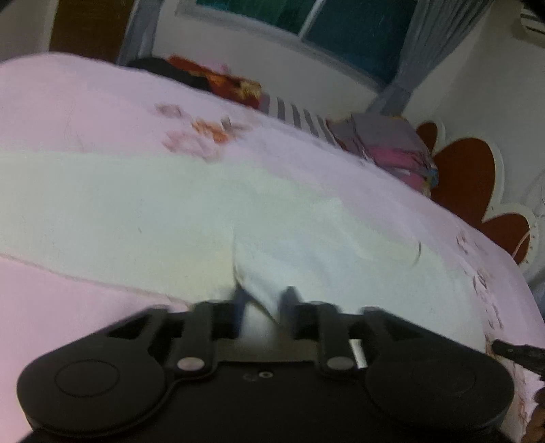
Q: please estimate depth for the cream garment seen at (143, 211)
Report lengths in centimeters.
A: roughly 14.8cm
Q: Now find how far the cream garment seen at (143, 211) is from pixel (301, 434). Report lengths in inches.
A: roughly 6.0in
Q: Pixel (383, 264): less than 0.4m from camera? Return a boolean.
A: true
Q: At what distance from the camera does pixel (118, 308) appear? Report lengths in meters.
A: roughly 0.104m
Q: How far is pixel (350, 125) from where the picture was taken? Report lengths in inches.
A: roughly 54.4in
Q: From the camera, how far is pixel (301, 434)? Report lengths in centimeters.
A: roughly 3.8cm
